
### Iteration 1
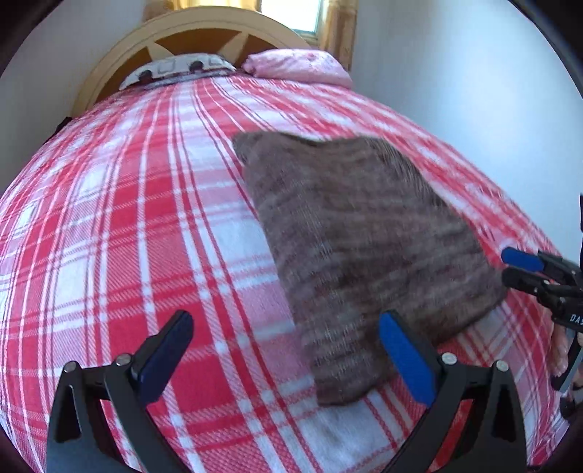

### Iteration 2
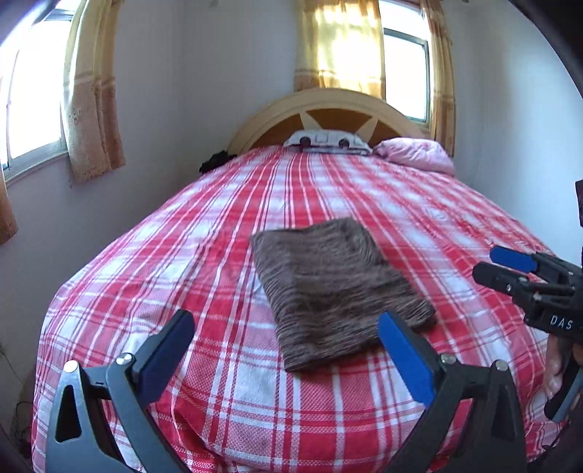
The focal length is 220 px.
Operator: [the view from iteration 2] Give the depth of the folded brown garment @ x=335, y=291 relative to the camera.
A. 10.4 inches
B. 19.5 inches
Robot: A. 10.4 inches
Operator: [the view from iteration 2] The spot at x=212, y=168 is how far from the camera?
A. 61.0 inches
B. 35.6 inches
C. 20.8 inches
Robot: A. 61.0 inches
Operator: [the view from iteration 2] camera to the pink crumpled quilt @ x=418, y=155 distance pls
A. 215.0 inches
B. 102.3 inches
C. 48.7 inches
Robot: C. 48.7 inches
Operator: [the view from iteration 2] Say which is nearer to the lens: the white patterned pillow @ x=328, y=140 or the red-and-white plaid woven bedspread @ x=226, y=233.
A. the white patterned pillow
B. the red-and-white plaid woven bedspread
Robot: B. the red-and-white plaid woven bedspread
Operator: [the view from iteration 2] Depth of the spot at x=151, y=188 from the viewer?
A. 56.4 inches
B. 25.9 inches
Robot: A. 56.4 inches
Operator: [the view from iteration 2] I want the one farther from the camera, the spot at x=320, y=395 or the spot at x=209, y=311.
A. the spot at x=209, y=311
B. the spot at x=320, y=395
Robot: A. the spot at x=209, y=311
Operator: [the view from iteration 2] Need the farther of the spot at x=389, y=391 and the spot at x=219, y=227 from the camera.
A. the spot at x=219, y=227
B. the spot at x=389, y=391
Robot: A. the spot at x=219, y=227
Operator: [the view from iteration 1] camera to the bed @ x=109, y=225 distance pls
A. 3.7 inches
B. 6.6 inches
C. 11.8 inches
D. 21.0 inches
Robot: B. 6.6 inches
